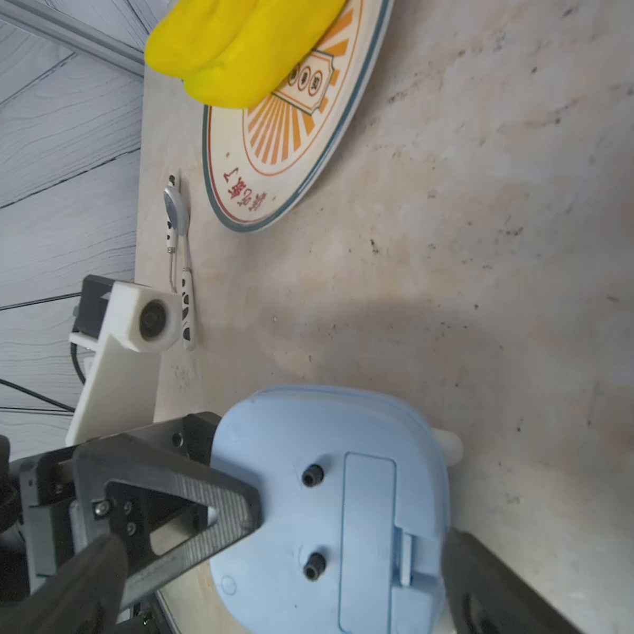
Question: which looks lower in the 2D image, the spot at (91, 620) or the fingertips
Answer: In the 2D image, the spot at (91, 620) appears lower than the fingertips.

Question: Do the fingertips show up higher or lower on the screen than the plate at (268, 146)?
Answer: The fingertips are lower in the image.

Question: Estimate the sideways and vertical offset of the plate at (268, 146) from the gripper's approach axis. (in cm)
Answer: Move 1.4 centimeters left and 8.8 centimeters up.

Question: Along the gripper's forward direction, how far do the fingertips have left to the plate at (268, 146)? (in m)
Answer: The plate at (268, 146) is 0.205 meters ahead.

